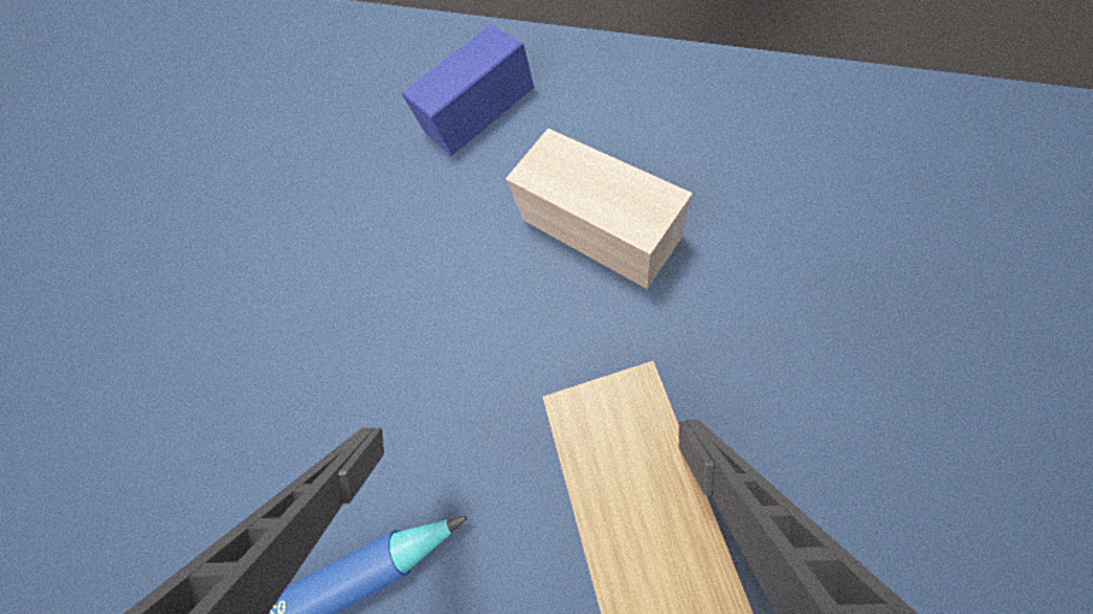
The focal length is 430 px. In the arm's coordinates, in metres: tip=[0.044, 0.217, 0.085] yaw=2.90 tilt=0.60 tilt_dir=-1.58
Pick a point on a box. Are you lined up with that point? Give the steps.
Box: at (471, 88)
Spot straight below the gripper: (555, 446)
Error right in the image ≈ -0.034 m
Error up in the image ≈ 0.167 m
Image right, in the arm's axes = (cos(yaw), sin(yaw)) = (cos(2.90), sin(2.90)) = (-0.971, 0.239)
Image up, in the arm's axes = (-sin(yaw), cos(yaw)) = (-0.239, -0.971)
Move = error right · image right + error up · image up = -0.034 · (-0.971, 0.239) + 0.167 · (-0.239, -0.971) = (-0.007, -0.170) m
Target = tip + move = (0.044, 0.217) + (-0.007, -0.170) = (0.037, 0.047) m
Length of the move = √((-0.007)² + (-0.170)²) = 0.170 m
Lined up (within 0.02 m)? 0.170 ≥ 0.02, so no
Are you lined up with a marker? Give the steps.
Marker: at (359, 575)
Spot straight below the gripper: (555, 446)
Error right in the image ≈ -0.064 m
Error up in the image ≈ -0.040 m
Image right, in the arm's axes = (cos(yaw), sin(yaw)) = (cos(2.90), sin(2.90)) = (-0.971, 0.239)
Image up, in the arm's axes = (-sin(yaw), cos(yaw)) = (-0.239, -0.971)
Move = error right · image right + error up · image up = -0.064 · (-0.971, 0.239) + (-0.040) · (-0.239, -0.971) = (0.072, 0.024) m
Target = tip + move = (0.044, 0.217) + (0.072, 0.024) = (0.116, 0.241) m
Length of the move = √(0.072² + 0.024²) = 0.076 m
Lined up (within 0.02 m)? 0.076 ≥ 0.02, so no
